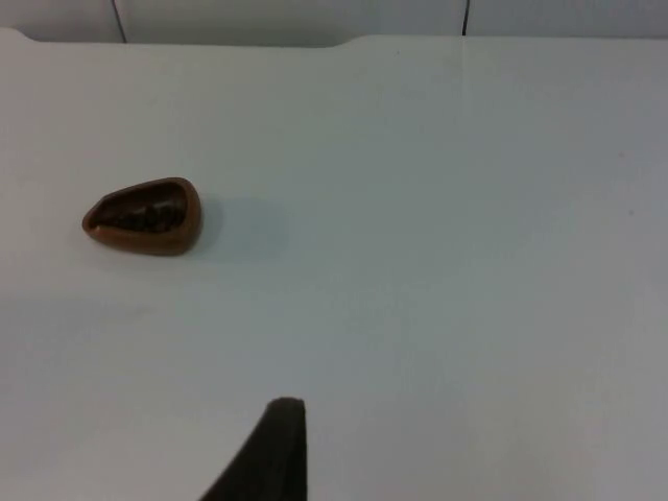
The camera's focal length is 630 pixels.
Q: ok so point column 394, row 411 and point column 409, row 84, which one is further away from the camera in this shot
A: point column 409, row 84
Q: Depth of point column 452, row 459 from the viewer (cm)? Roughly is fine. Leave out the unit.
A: 40
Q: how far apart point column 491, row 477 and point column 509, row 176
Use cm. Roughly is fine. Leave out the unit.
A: 28
